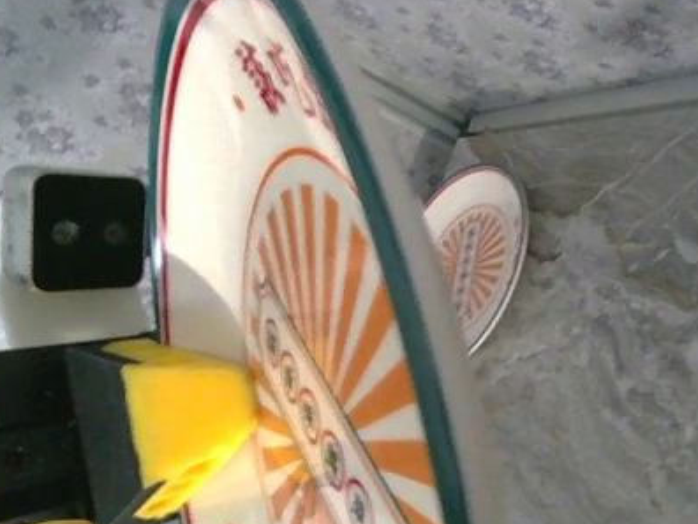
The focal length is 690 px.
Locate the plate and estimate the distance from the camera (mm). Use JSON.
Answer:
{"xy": [316, 396], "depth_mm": 143}

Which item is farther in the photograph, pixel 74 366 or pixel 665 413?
pixel 665 413

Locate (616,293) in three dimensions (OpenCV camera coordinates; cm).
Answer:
(18.3, 2.2, 45.4)

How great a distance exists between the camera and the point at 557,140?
1.881ft

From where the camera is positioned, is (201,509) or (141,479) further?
(201,509)

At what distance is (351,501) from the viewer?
13.0 centimetres

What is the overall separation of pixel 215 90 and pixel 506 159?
1.665 ft

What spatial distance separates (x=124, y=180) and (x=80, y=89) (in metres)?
0.423

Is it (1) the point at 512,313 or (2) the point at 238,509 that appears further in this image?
(1) the point at 512,313

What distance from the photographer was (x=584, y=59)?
53.3 cm

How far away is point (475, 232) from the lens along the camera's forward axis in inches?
24.28

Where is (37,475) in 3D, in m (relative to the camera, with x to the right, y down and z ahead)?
(-0.097, 0.067, 0.225)

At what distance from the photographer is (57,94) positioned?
2.071 ft

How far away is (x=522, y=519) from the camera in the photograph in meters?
0.454

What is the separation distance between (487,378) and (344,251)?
0.449 metres

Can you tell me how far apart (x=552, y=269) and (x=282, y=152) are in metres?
0.419

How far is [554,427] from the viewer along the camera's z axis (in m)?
0.459

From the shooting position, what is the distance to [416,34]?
0.616m
